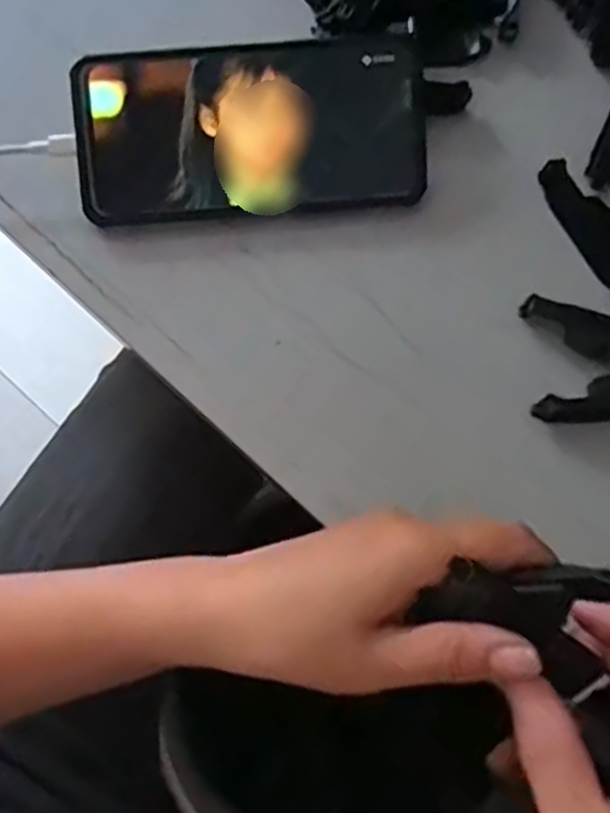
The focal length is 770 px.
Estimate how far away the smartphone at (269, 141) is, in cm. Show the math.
Edge pixels: (76, 144), (426, 119)
Actual size parallel to the image plane ≈ 17.1 cm
Apparent size = sqrt((426 - 76)^2 + (144 - 119)^2) = 351 px
Distance = focal length * actual size / apparent size = 770 * 17.1 / 351 = 37.5 cm
